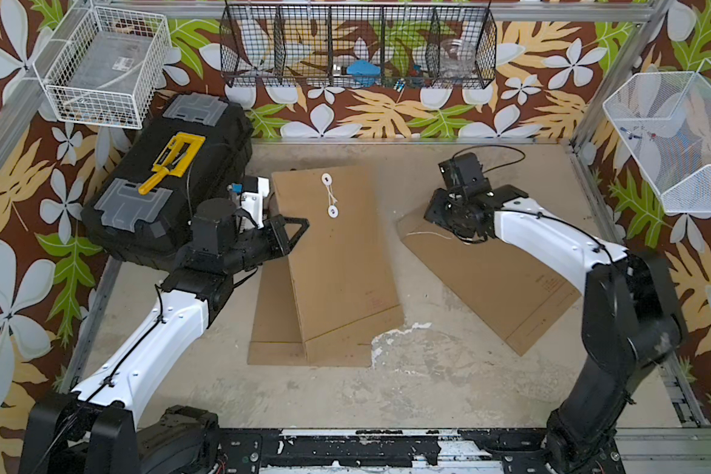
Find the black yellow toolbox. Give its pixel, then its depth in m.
(161, 209), 0.866 m
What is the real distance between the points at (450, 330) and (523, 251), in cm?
33.7
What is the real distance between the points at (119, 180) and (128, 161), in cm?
5.8
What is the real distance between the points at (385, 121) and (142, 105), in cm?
62.4
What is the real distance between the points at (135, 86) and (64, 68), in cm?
15.7
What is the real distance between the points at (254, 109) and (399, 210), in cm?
47.0
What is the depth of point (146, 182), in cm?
88.6
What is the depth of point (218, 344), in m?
0.884
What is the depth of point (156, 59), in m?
0.899
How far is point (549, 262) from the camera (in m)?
0.577
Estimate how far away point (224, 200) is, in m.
0.668
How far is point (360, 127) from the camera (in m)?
1.242
